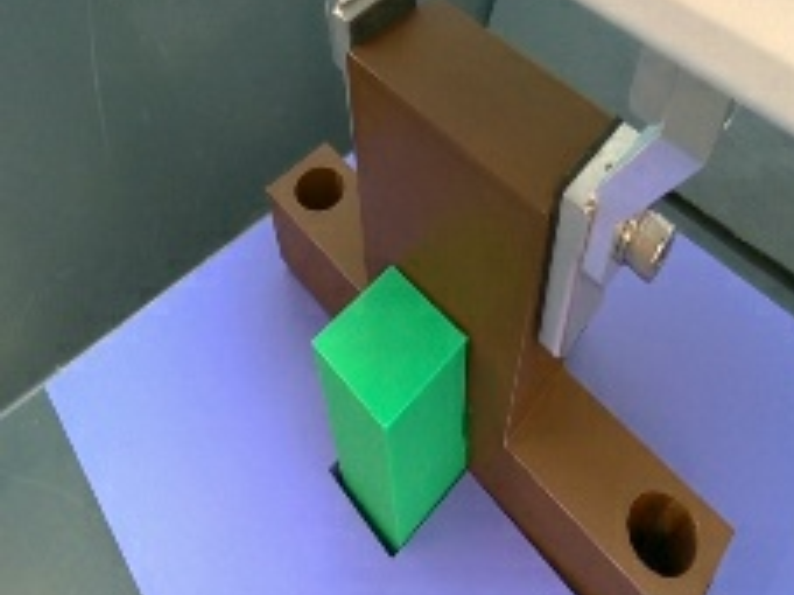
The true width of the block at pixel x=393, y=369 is 4 centimetres.
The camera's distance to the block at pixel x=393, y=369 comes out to 14 centimetres.
